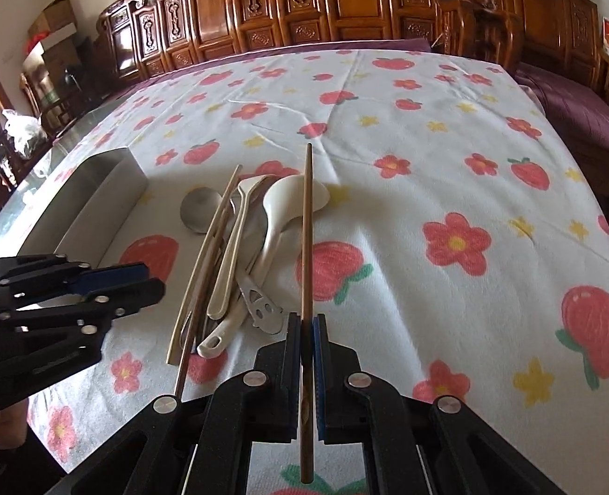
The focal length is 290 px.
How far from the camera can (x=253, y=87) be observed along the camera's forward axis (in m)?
0.451

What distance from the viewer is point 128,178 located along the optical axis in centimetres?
27.9

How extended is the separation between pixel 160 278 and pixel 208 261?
5.2cm

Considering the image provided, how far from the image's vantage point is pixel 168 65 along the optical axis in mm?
1264

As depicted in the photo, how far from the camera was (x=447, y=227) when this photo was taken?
7.98 inches

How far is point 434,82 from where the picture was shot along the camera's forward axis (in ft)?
1.212

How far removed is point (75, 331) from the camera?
99 mm

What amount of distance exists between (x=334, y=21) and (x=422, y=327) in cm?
128.0

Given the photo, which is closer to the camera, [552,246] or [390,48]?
[552,246]

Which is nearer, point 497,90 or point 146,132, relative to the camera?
point 497,90

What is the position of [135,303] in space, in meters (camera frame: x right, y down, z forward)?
(-0.101, 0.033, 0.149)

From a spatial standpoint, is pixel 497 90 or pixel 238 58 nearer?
pixel 497 90

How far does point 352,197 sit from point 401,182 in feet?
0.159

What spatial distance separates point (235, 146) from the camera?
324 mm

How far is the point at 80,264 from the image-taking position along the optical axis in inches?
5.93

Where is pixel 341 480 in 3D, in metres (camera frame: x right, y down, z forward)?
(0.020, 0.125, 0.116)

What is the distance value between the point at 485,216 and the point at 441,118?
0.539 ft

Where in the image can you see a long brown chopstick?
(307, 227)
